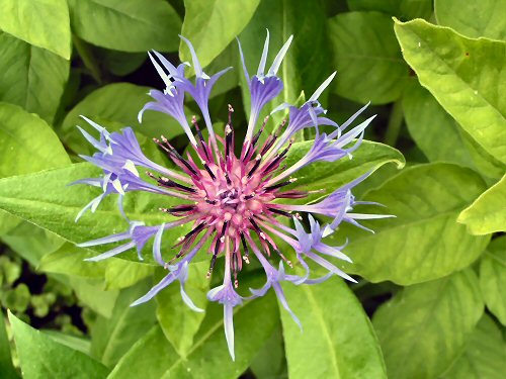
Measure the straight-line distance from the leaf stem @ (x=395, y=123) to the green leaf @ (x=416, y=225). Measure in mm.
47 millimetres
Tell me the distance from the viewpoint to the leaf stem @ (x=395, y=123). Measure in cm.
22.9 centimetres, roughly.
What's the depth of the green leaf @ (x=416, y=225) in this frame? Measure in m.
It's 0.187 metres away.
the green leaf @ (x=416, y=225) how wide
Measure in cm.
It's about 2.0 centimetres across.
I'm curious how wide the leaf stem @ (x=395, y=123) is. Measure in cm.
Approximately 0.3 centimetres.
